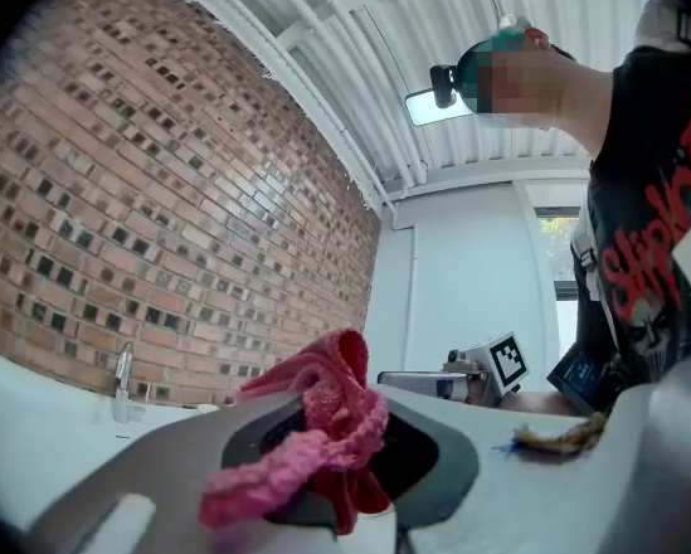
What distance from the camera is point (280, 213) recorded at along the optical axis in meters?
0.909

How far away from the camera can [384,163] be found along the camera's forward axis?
5.718 feet

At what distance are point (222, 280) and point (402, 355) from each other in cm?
120.0

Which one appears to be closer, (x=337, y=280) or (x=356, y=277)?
(x=337, y=280)

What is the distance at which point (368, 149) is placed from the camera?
5.416 feet

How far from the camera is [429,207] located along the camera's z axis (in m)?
1.659

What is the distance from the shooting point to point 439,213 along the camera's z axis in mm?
1569

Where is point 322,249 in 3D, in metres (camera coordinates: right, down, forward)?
(-0.141, -0.168, 1.166)

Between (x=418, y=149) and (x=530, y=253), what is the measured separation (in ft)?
4.316

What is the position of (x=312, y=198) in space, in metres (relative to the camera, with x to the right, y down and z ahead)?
(-0.201, -0.476, 1.103)

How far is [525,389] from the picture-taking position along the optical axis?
0.721 meters

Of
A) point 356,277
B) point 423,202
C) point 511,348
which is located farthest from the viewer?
point 423,202

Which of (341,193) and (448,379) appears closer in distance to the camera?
(448,379)

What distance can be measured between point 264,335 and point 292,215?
2.027 feet

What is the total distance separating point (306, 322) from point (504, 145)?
214.2cm

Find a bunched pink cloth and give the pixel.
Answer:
(320, 435)

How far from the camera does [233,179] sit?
0.705m

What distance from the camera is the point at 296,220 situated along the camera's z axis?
1000mm
